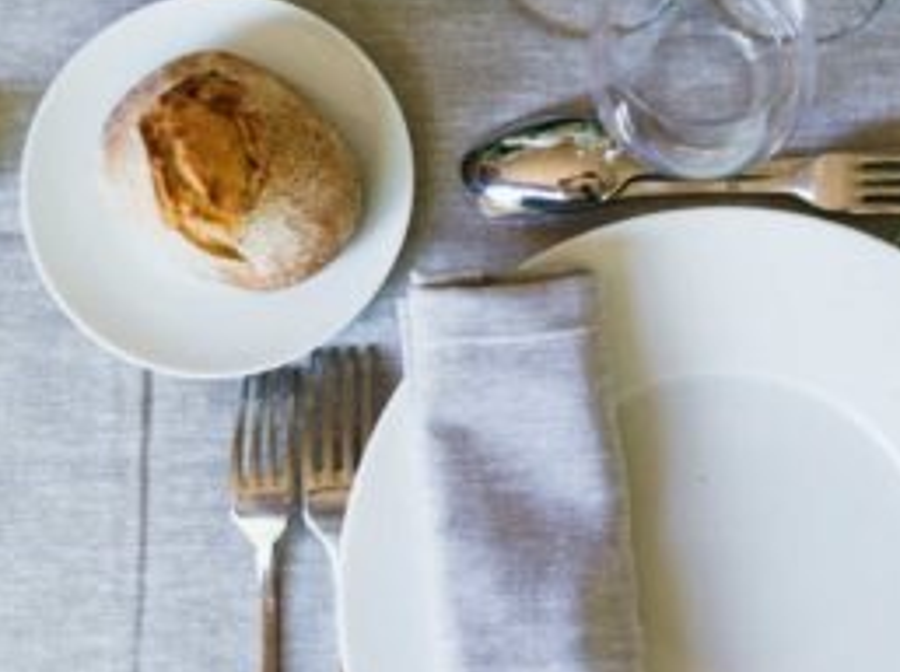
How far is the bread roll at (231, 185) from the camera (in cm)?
92.9
